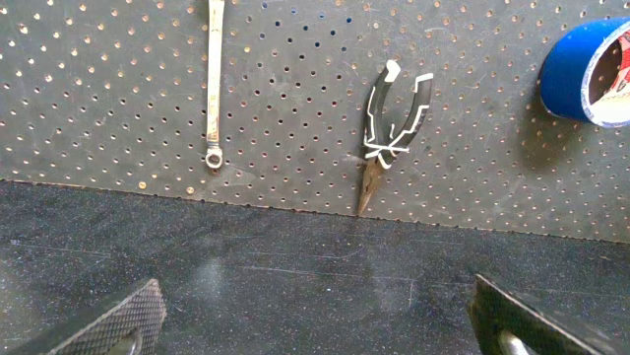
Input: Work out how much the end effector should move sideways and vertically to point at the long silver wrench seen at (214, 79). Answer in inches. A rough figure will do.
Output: 4 inches to the left and 1 inch up in the gripper frame.
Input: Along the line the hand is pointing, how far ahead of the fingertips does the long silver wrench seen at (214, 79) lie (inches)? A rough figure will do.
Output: About 9 inches along the axis.
